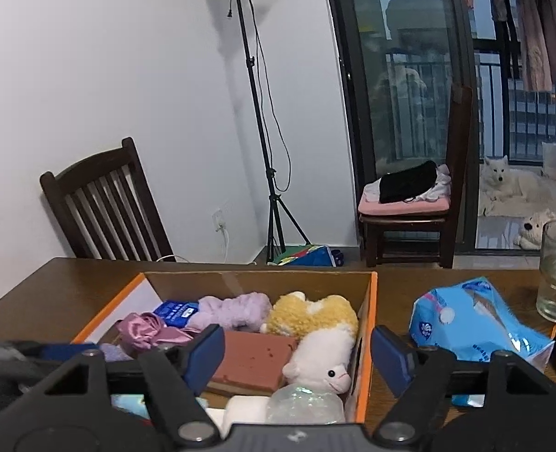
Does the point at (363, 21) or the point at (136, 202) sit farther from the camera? The point at (363, 21).
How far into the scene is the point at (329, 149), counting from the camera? About 5.6 feet.
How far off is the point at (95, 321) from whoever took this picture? About 1.2 feet.
